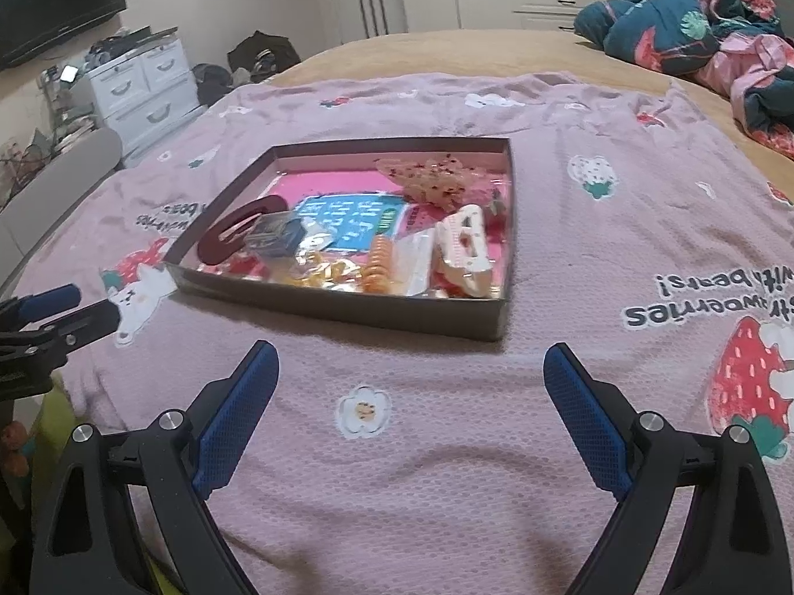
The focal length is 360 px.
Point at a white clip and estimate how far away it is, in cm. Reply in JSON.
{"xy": [464, 266], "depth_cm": 23.7}
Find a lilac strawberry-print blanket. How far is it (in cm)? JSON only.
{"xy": [689, 285], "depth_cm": 21.5}
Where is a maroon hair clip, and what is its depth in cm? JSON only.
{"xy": [222, 240], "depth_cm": 28.0}
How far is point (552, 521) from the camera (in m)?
0.123
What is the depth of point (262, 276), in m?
0.298
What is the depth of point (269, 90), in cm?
77.8
